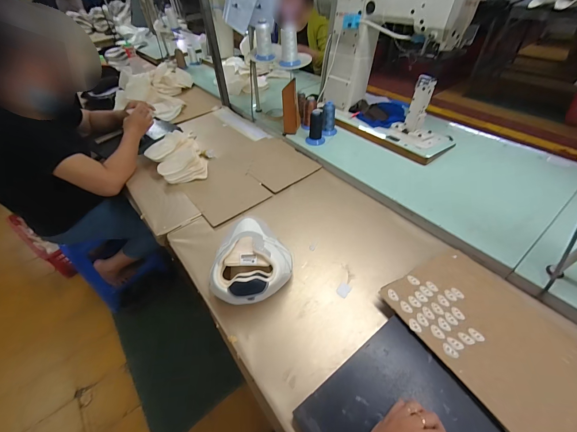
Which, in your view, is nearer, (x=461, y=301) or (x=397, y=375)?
(x=397, y=375)

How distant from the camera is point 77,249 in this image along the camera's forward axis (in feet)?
3.57

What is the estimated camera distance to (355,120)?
3.271 ft

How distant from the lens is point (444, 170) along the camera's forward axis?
79.7 cm

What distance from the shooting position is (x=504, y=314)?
505 millimetres

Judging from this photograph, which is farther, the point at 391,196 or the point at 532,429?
the point at 391,196

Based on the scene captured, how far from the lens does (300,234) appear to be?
702 millimetres

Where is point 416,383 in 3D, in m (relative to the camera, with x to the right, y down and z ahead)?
(0.207, 0.271, 0.434)

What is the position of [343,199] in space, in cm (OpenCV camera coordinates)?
(16.0, -4.7, 77.9)

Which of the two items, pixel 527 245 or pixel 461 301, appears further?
pixel 527 245

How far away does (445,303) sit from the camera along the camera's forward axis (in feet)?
1.70

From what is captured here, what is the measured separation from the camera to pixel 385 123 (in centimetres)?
97.2

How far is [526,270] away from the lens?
553 millimetres

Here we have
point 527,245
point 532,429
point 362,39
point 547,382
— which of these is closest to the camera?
point 532,429

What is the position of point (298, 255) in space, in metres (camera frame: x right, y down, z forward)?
(0.025, 0.097, 0.652)

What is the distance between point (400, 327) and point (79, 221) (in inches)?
46.28

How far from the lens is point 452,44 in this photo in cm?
76.4

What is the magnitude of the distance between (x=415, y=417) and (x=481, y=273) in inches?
14.01

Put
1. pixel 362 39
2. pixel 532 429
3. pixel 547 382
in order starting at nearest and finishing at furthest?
pixel 532 429
pixel 547 382
pixel 362 39

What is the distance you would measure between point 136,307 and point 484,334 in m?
1.35

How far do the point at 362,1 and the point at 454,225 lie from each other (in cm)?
76.0

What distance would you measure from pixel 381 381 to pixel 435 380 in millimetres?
84

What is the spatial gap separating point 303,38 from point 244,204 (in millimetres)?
1250
